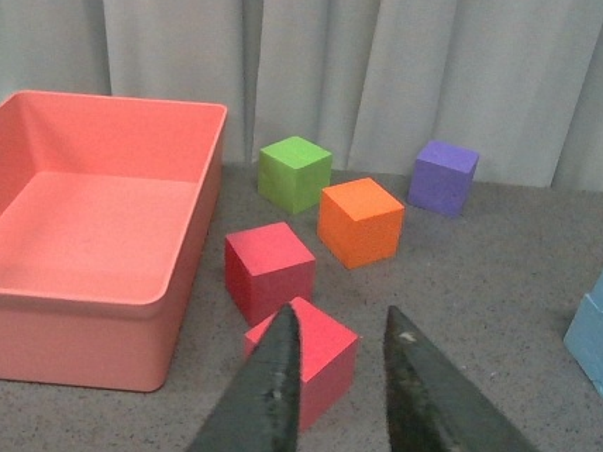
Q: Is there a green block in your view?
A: Yes, there is a green block near the curtain.
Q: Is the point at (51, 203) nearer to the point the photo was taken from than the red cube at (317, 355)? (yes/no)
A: No
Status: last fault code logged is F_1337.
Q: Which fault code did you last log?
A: The last fault code I logged is F_1337.
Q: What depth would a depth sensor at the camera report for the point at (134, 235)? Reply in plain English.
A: Depth: 0.579 m.
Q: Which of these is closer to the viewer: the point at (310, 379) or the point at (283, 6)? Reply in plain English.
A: The point at (310, 379) is nearer the lens.
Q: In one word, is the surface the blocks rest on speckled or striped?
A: Speckled
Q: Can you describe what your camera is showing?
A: I see several colored blocks and an empty pinkish-red bin on a dark grey surface, with a pale grey curtain behind them and my gripper's fingers at the bottom.
